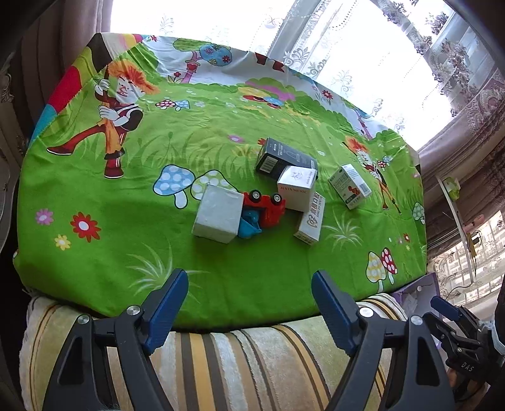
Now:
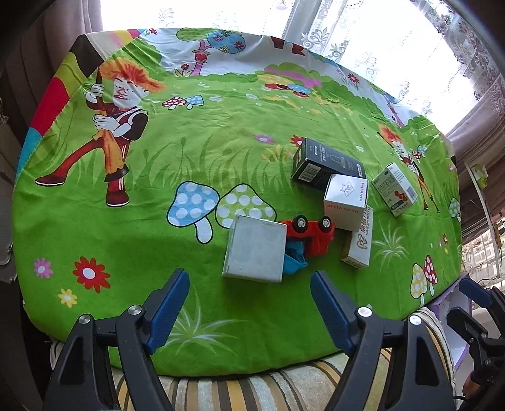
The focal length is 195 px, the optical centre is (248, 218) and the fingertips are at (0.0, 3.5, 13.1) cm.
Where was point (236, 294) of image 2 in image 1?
[202, 250]
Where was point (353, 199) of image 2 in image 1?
[301, 182]
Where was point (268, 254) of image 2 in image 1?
[227, 213]
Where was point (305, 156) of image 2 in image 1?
[265, 150]
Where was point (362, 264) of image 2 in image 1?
[312, 239]
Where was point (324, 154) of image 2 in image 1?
[282, 150]
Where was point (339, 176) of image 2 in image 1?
[292, 167]
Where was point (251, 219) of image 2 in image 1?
[216, 188]
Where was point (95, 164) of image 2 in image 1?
[97, 144]
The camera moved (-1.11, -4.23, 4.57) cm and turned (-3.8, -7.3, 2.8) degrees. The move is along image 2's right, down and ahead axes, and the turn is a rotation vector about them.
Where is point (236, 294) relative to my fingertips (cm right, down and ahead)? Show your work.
Same point in image 1: (202, 250)
Lens distortion: small
With the camera's turn undone = (202, 250) rotated by (3.8, 7.3, -2.8) degrees = (229, 238)
Shift in y = 238 - 294 = -56 px
Pixels from centre = 238 - 218 = 20 px
Depth = (focal length · move down - pixels from centre · move ahead) / shift = (195 · (-4.23) - 20 · 4.57) / (-56) = (-824.85 - 91.4) / (-56) = -916.25 / (-56) = 16.4 cm
Right of the camera ≈ -1.1 cm
Down from the camera ≈ 6.7 cm
From the fingertips = (right, down, depth) - fingertips = (-1.1, 6.7, 16.4) - (0.0, 3.5, 13.1) = (-1.1, 3.2, 3.3) cm
Between the fingers? no
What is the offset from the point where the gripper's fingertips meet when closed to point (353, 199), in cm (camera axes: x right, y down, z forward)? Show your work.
Same point in image 1: (301, 182)
Lens distortion: significant, but it mostly cancels in the depth
With the camera's turn undone = (301, 182) rotated by (3.8, 7.3, -2.8) degrees = (328, 163)
Shift in y = 163 - 199 = -36 px
Pixels from centre = 163 - 218 = -55 px
Depth = (focal length · move down - pixels from centre · move ahead) / shift = (195 · (-4.23) - (-55) · 4.57) / (-36) = (-824.85 - (-251.35)) / (-36) = -573.5 / (-36) = 15.9 cm
Right of the camera ≈ 9.5 cm
Down from the camera ≈ -1.7 cm
From the fingertips = (right, down, depth) - fingertips = (9.5, -1.7, 15.9) - (0.0, 3.5, 13.1) = (9.5, -5.2, 2.8) cm
Between the fingers? no
